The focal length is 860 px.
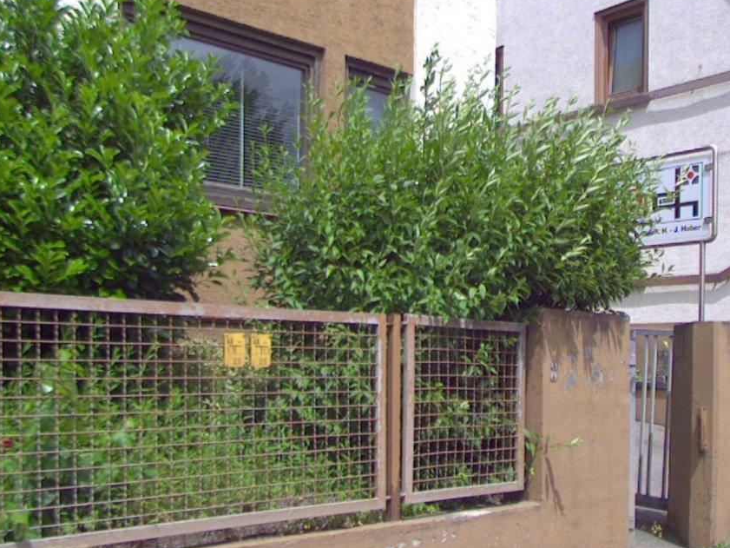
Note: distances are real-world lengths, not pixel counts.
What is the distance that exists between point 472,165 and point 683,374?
2.94m

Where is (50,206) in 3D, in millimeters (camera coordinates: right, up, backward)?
(-1534, 309, -4343)

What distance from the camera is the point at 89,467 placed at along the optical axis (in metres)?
3.42

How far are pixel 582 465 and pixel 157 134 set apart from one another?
3.02 m

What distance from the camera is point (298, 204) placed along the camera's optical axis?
5.23 m

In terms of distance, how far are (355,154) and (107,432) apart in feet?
7.22

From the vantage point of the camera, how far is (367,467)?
4361 mm

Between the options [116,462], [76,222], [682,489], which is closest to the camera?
[116,462]

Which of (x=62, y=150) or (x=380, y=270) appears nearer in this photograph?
(x=62, y=150)

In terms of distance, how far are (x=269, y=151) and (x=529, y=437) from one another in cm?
244

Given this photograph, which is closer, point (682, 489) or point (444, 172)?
point (444, 172)

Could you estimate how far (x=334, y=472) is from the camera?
4972 millimetres

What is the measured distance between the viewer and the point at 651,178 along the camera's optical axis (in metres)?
6.36

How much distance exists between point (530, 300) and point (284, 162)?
183cm

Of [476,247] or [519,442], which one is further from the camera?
[519,442]

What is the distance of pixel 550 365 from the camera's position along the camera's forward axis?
4932mm

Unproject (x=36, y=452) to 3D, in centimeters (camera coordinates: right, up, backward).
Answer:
(-123, -65, -325)

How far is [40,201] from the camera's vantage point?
168 inches

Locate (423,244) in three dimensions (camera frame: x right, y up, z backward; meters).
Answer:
(0.31, 0.15, -4.58)

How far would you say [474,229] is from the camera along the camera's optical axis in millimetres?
4765

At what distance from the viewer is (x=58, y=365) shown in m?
3.61

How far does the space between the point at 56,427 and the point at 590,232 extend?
316 cm

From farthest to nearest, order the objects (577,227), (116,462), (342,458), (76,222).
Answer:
(577,227) > (342,458) > (76,222) > (116,462)
